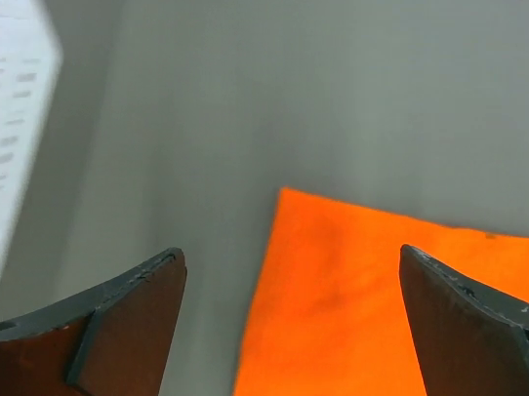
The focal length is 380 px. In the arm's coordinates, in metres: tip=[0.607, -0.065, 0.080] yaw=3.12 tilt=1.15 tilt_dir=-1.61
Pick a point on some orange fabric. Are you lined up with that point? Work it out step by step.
Orange fabric: at (329, 372)
Spot straight below the gripper: (287, 270)
Gap right in the picture: about 0.021 m
Gap up in the picture: about -0.049 m
Picture right, in the arm's axes = (cos(yaw), sin(yaw)) = (cos(3.12), sin(3.12)) = (-1.000, 0.022)
Picture up, in the arm's axes = (-sin(yaw), cos(yaw)) = (-0.022, -1.000)
Move = gap right * picture right + gap up * picture up = 0.021 * (-1.000, 0.022) + (-0.049) * (-0.022, -1.000) = (-0.020, 0.049) m
Goal = tip + move = (0.607, -0.065) + (-0.020, 0.049) = (0.587, -0.016) m
Distance to move = sqrt((-0.020)^2 + 0.049^2) = 0.053 m
Lined up (within 0.02 m)? 0.053 >= 0.02, so no
